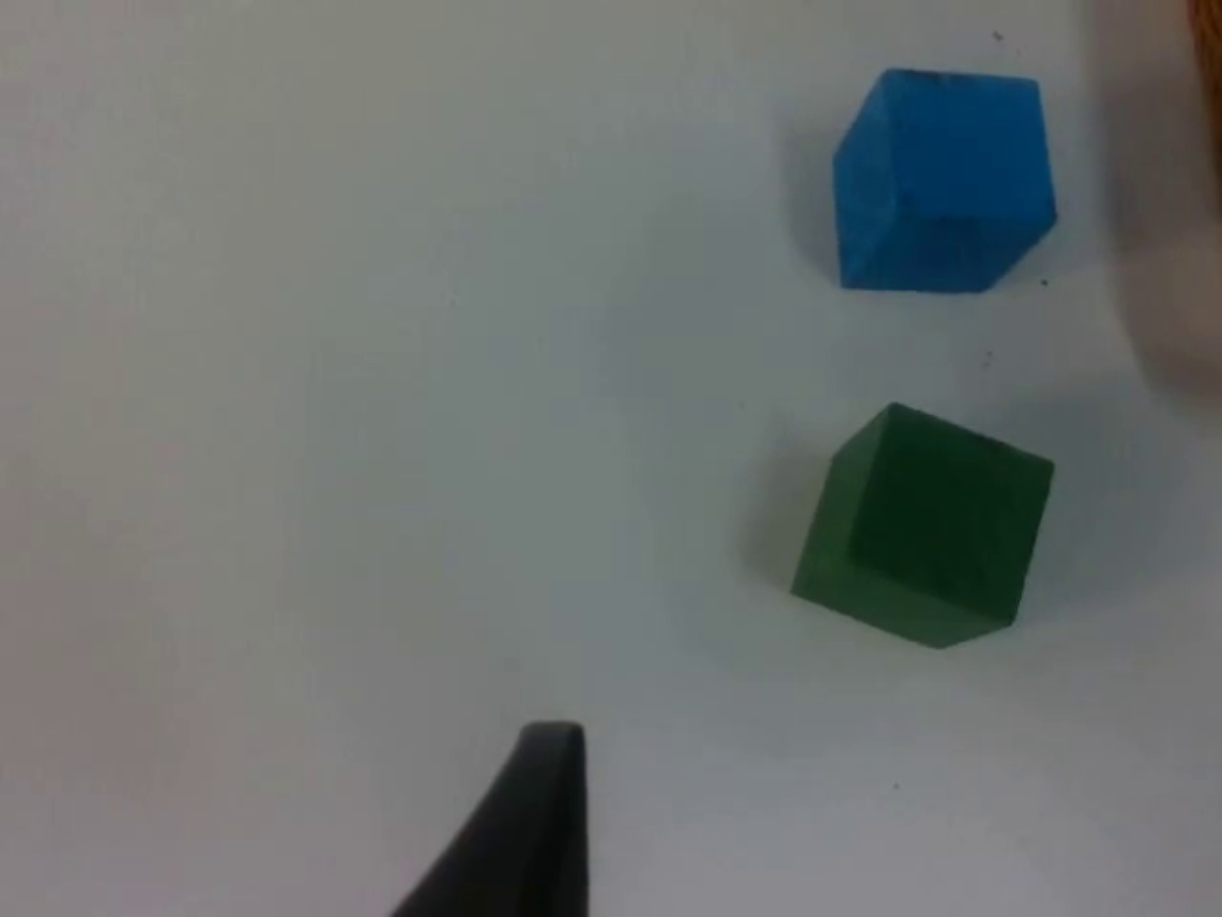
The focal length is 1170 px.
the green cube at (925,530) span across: 7 cm
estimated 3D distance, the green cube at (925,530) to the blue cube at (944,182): 11 cm
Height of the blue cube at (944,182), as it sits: 5 cm
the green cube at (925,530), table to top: 5 cm
